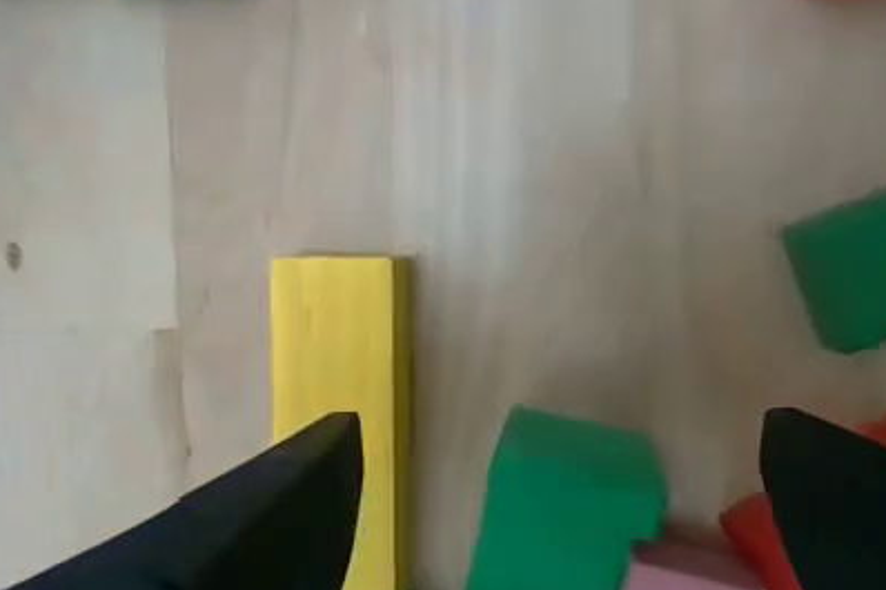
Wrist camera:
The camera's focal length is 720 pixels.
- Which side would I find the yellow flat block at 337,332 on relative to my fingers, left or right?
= left
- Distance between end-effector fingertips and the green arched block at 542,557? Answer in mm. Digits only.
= 31
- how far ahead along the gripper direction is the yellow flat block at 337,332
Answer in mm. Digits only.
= 29
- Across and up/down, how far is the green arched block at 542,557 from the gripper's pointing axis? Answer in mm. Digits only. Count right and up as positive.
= -1, -28
